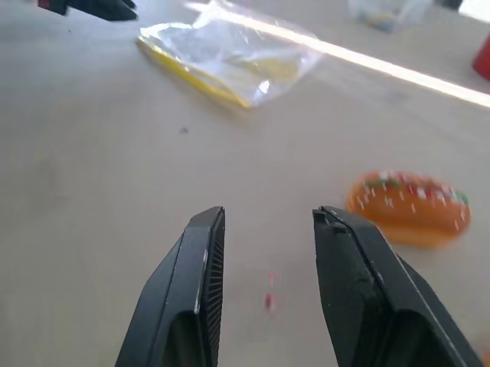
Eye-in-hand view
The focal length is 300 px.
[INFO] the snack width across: 4.9cm.
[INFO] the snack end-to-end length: 8.0cm.
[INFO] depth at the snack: 19.4cm.
